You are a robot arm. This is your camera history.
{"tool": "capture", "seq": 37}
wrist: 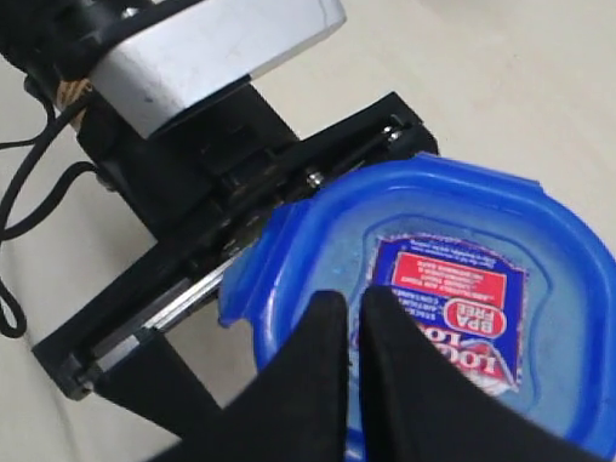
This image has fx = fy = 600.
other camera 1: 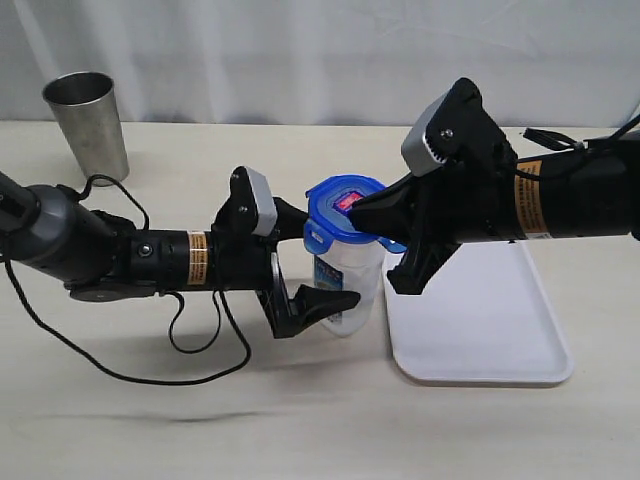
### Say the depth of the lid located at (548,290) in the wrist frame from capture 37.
The lid located at (548,290) in the wrist frame from capture 37 sits about 14.8 cm away.

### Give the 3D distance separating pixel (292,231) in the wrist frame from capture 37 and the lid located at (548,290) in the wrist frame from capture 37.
It's about 6.6 cm.

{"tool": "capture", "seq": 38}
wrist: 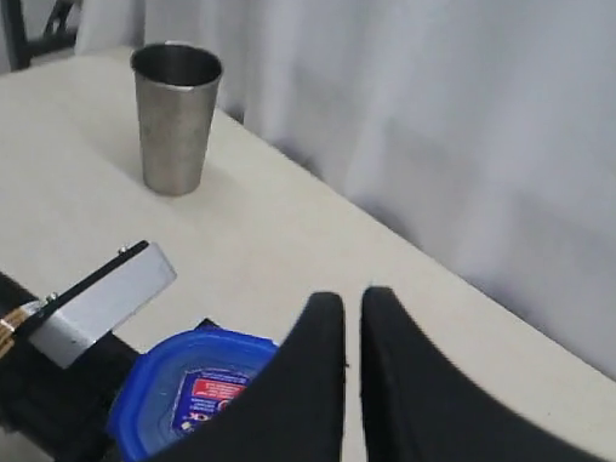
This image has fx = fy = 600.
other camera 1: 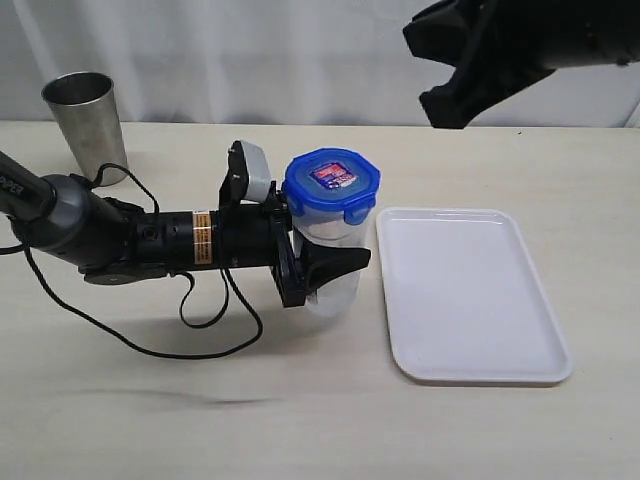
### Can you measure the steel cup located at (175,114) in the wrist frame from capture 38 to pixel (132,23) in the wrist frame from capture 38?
The distance is about 34.0 cm.

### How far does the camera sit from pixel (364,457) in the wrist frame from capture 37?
Roughly 12.9 cm from the viewpoint.

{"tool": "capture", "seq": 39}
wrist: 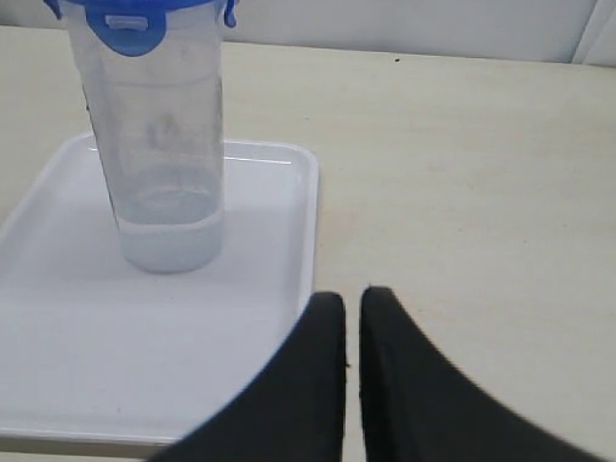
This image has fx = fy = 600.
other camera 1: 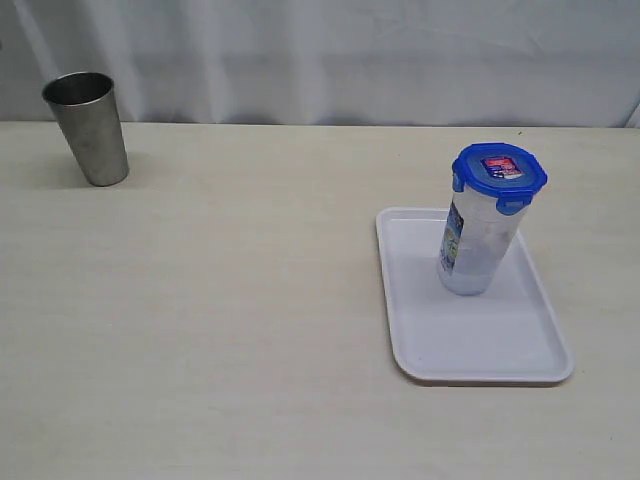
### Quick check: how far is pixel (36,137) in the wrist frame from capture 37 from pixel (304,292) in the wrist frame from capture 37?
Looks like 33.4 cm.

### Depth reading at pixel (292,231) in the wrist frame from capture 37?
Pixel (292,231) in the wrist frame from capture 37 sits about 15.7 cm away.

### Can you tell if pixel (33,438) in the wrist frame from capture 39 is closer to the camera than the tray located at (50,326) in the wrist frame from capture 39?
yep

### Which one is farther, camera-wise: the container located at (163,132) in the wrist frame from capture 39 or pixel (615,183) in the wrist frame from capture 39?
Pixel (615,183) in the wrist frame from capture 39 is the more distant one.

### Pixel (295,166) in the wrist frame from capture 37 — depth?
The camera is 18.8 cm from pixel (295,166) in the wrist frame from capture 37.

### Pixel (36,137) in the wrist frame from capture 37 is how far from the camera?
Estimated at 41.7 cm.

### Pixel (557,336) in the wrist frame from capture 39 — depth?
Pixel (557,336) in the wrist frame from capture 39 sits about 37.3 cm away.

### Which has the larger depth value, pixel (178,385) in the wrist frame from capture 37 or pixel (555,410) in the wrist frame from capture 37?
Pixel (178,385) in the wrist frame from capture 37, it's more distant.

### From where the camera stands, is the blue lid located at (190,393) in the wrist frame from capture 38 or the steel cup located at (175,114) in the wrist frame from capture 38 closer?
Pretty sure it's the blue lid.

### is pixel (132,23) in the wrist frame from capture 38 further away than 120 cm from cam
nope

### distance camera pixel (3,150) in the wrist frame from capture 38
68.2 cm from the camera.

